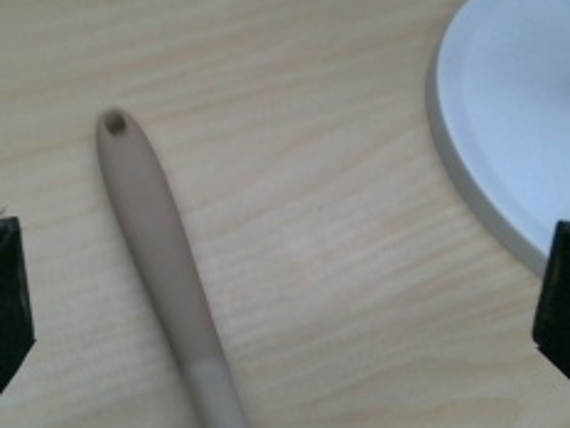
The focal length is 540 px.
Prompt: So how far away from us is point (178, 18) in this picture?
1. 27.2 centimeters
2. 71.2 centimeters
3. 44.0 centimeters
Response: 1. 27.2 centimeters

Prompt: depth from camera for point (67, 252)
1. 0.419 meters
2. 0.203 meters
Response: 2. 0.203 meters

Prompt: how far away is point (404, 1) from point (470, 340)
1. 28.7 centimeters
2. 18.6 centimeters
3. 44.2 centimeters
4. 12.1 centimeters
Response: 2. 18.6 centimeters

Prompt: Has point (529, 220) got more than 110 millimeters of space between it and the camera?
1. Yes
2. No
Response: 1. Yes

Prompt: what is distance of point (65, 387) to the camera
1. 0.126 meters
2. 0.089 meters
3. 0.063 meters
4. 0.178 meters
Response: 4. 0.178 meters

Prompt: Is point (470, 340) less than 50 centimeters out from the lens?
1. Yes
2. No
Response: 1. Yes

